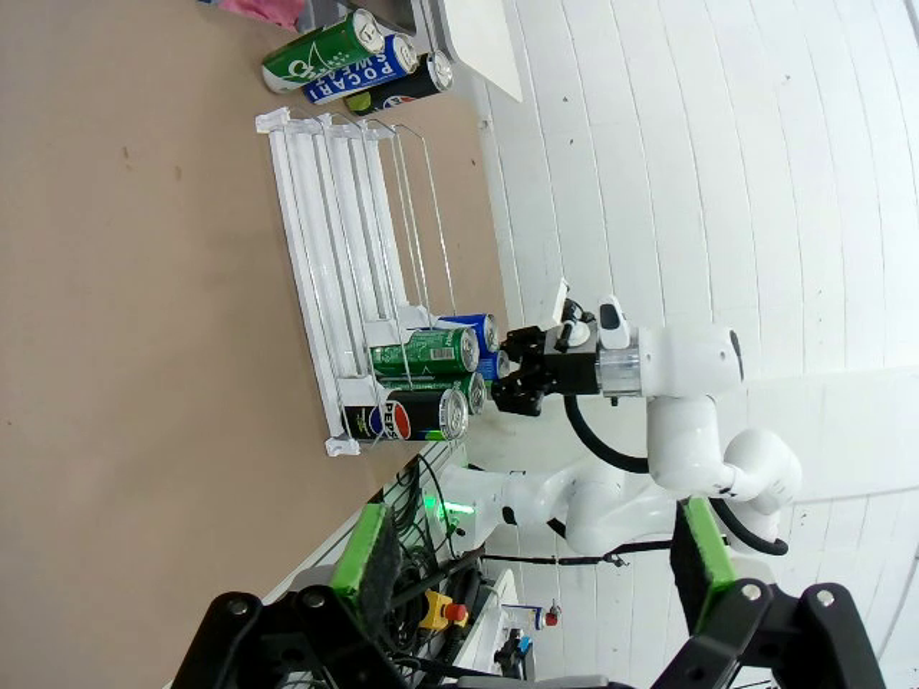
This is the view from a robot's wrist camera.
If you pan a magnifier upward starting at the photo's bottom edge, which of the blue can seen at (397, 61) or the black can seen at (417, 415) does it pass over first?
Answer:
the black can
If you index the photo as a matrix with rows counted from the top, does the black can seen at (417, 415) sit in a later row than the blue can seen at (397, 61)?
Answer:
yes
